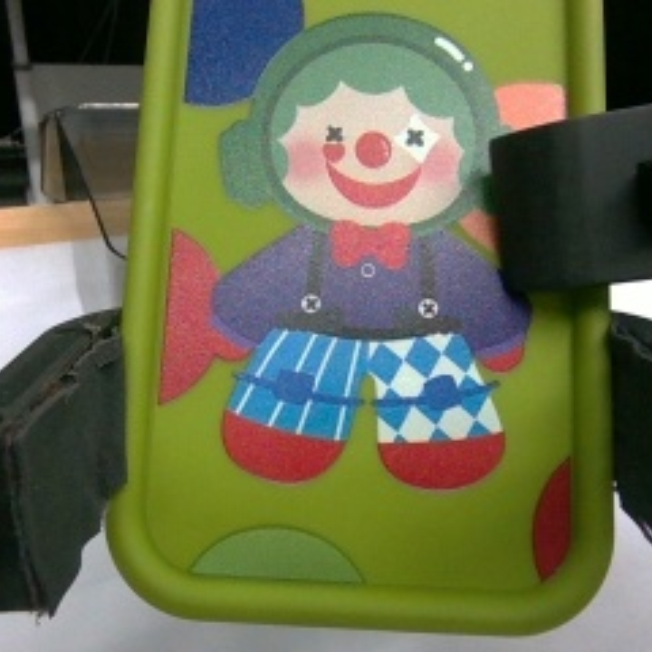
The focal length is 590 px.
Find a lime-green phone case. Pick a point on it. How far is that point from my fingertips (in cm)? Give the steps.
Where the fingertips would meet: at (355, 360), depth ≈ 11.2 cm
Lime-green phone case: at (368, 490), depth ≈ 9.8 cm
Ahead = object depth - fingertip depth = 9.8 - 11.2 = -1.4 cm
Right of the fingertips ≈ 0.1 cm
Down from the fingertips ≈ 2.1 cm
Distance = √(ahead² + right² + down²) = √((-1.4)² + 0.1² + 2.1²) = 2.5 cm
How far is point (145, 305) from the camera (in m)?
0.10
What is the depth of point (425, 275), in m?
0.10
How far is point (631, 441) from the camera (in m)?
0.09
